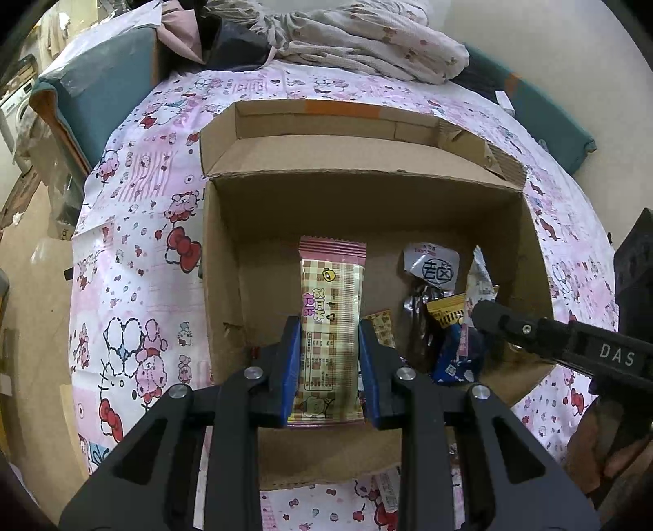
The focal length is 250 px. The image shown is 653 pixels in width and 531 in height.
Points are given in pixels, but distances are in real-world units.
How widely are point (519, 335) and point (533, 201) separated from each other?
0.513 metres

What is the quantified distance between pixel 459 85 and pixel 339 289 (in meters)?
1.244

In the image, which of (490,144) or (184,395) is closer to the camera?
(184,395)

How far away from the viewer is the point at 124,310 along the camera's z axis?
0.651 ft

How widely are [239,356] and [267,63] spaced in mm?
843

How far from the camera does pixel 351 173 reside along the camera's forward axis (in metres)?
0.151

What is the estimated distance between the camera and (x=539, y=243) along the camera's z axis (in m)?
0.180

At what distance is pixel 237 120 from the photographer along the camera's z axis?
9.96 inches

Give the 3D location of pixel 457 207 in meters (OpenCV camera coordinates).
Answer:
(0.123, -0.052, 0.214)

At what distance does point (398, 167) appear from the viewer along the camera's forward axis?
162 millimetres

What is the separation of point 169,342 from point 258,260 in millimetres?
123

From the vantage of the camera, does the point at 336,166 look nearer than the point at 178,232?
Yes

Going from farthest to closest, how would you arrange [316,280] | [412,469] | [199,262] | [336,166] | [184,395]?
1. [199,262]
2. [336,166]
3. [316,280]
4. [184,395]
5. [412,469]

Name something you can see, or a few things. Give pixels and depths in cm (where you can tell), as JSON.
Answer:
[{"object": "pink cartoon-print cloth", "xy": [135, 261], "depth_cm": 22.7}, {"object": "open cardboard box", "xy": [220, 253]}, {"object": "teal cushion", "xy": [102, 85]}]

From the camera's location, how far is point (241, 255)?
0.222 meters

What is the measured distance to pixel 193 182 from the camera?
298mm

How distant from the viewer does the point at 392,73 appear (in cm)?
66.6

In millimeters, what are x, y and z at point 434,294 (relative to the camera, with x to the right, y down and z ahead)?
(108, 33, 237)
